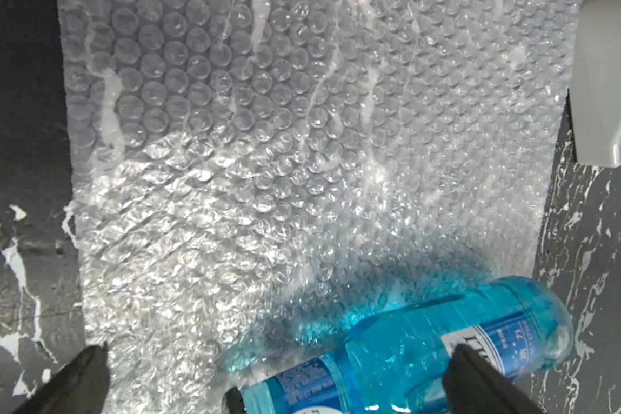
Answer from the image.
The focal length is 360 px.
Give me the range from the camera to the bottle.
Depth: 6.9 in.

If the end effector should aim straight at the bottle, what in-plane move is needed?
That's 1.9 in to the right and 3.2 in down.

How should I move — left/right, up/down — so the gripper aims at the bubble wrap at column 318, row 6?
Shift it 0.7 in to the right and 2.8 in up.

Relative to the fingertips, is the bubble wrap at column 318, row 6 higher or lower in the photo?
The bubble wrap at column 318, row 6 is higher in the photo.

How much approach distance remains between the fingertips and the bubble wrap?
About 4.8 in.

